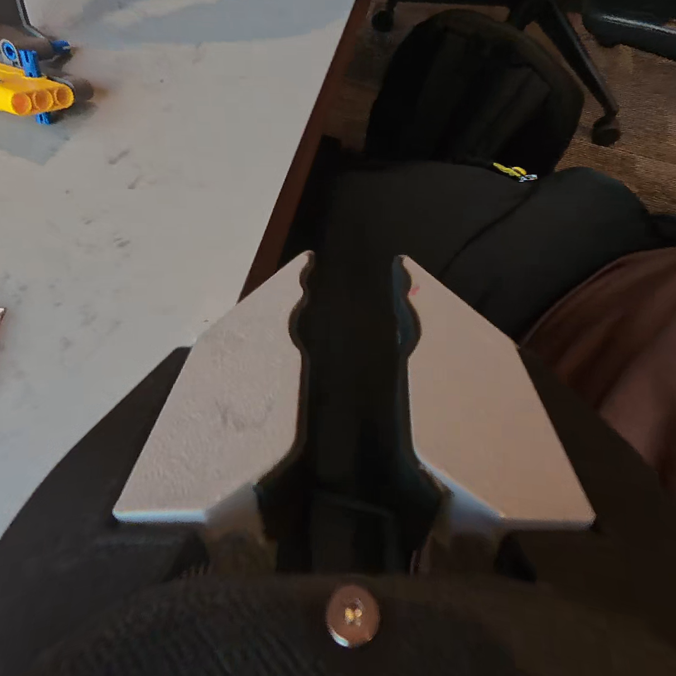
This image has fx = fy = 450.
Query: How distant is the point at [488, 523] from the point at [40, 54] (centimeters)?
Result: roughly 21.2 cm
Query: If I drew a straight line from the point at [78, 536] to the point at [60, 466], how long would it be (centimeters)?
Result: roughly 1.4 cm
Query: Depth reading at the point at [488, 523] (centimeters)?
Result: roughly 6.5 cm
